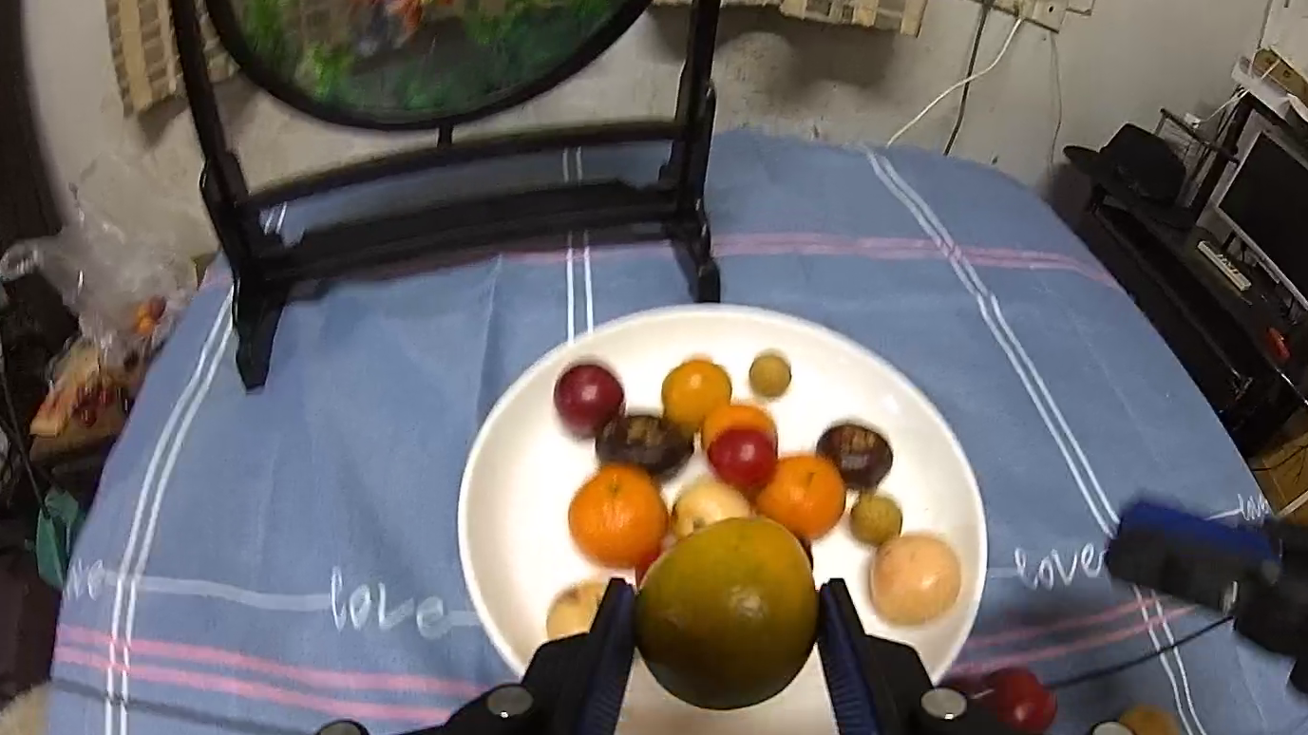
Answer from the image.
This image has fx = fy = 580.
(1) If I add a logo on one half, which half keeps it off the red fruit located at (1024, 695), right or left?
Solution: left
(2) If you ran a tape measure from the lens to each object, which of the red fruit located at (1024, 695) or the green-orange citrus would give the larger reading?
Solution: the red fruit
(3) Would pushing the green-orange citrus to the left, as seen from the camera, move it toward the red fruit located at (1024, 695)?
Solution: no
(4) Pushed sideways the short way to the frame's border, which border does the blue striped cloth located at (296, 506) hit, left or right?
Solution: left
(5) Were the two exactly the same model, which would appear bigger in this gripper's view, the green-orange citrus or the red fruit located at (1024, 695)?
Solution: the green-orange citrus
